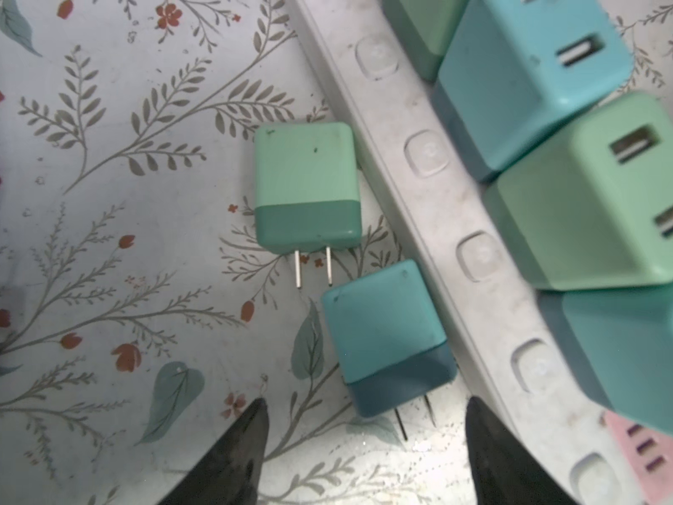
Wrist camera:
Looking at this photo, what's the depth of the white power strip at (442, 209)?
10.8 cm.
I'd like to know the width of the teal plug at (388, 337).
About 4.0 cm across.
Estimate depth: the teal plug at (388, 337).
10.4 cm, roughly.
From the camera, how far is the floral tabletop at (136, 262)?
I'd say 12.6 cm.
